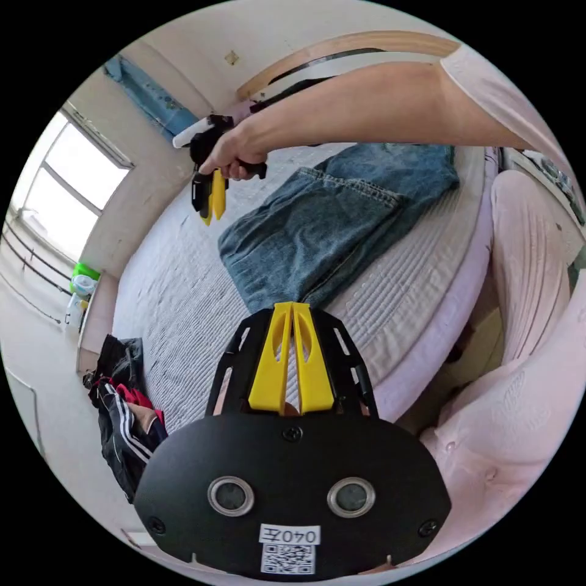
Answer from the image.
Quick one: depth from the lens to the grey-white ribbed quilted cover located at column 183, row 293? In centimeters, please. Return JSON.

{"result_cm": 43.3}

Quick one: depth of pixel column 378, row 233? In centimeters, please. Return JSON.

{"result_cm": 22.2}

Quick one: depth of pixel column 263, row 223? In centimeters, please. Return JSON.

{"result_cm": 30.2}

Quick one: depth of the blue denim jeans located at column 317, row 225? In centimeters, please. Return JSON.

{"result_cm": 25.5}

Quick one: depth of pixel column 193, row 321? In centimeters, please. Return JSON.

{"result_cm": 35.8}

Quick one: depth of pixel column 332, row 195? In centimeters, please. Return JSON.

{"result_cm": 27.0}

